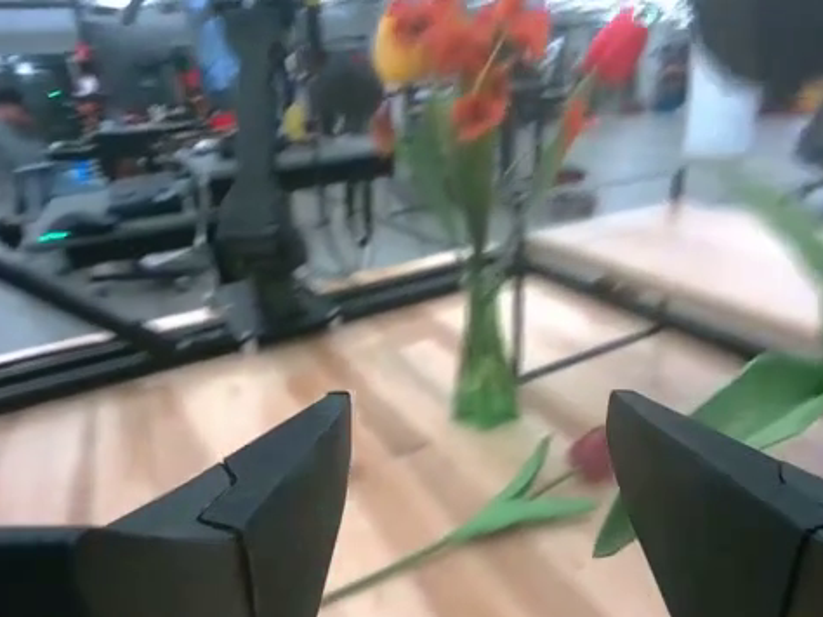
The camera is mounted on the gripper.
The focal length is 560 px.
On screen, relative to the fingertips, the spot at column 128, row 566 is lower.
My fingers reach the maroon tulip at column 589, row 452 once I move 4.2 inches right, 7.1 inches down and 9.9 inches forward.
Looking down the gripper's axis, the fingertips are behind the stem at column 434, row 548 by 7.7 inches.
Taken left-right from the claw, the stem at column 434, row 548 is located 0.2 inches left.
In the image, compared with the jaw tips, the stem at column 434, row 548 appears lower.
